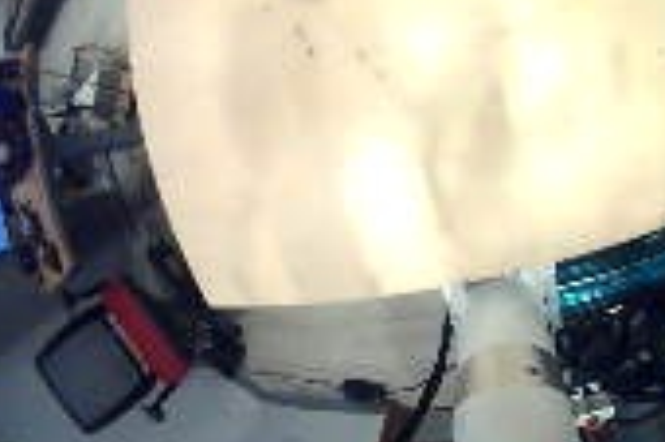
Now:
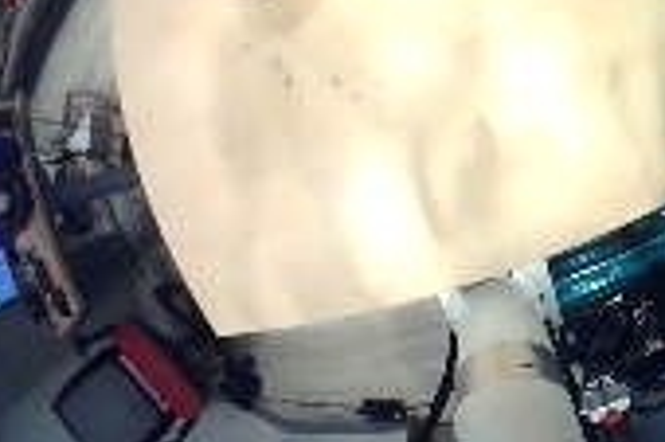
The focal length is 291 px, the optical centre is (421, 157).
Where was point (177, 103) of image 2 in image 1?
[191, 63]
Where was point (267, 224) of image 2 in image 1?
[273, 197]
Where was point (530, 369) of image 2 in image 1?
[534, 375]
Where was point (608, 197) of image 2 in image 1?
[624, 206]
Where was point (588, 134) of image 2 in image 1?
[614, 140]
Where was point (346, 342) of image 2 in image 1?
[334, 320]
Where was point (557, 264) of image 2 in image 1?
[564, 268]
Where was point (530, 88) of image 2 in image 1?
[561, 85]
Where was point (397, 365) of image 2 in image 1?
[381, 346]
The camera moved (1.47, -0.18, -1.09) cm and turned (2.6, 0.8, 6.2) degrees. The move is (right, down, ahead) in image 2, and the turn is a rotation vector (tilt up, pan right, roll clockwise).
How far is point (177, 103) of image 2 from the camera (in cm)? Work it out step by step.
Match in image 1: (191, 63)
Lens distortion: too large to triangulate
Estimated depth ~ 30.9 cm
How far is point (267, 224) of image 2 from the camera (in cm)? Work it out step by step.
Match in image 1: (273, 197)
Lens distortion: too large to triangulate
Estimated depth ~ 32.2 cm
